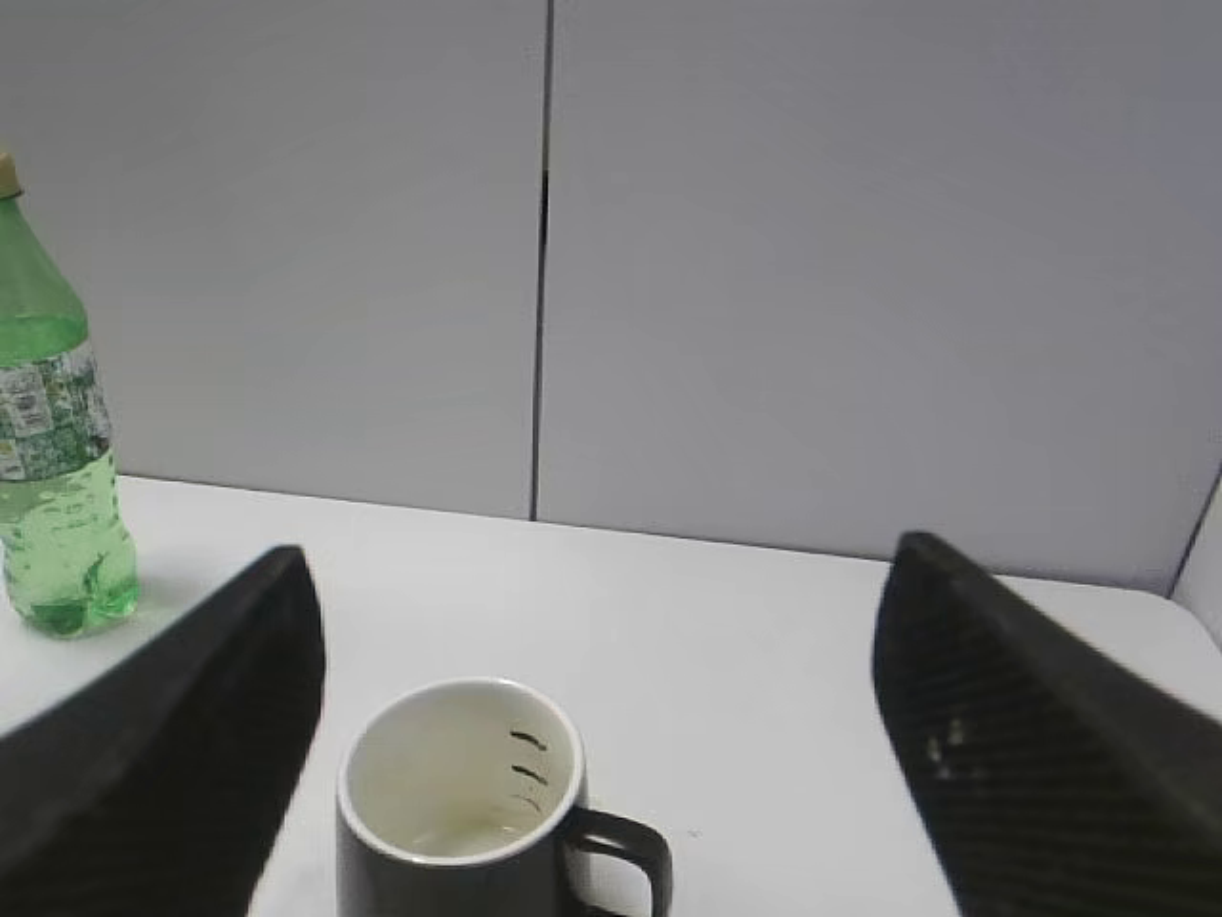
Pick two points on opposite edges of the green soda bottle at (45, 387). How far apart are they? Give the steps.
Physical size ≈ 22.5 cm
Opposite edges: (18, 184), (79, 632)
Size in the image = sqrt((79 - 18)^2 + (632 - 184)^2) = 452 px
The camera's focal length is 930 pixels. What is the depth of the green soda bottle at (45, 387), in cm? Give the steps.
Distance = focal length * physical size / size in the image = 930 * 22.5 / 452 = 46.3 cm
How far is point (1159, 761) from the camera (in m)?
0.073
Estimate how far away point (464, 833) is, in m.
0.362
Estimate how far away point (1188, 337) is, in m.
0.484
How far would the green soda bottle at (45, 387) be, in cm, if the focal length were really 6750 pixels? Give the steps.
Distance = focal length * physical size / size in the image = 6750 * 22.5 / 452 = 336.0 cm
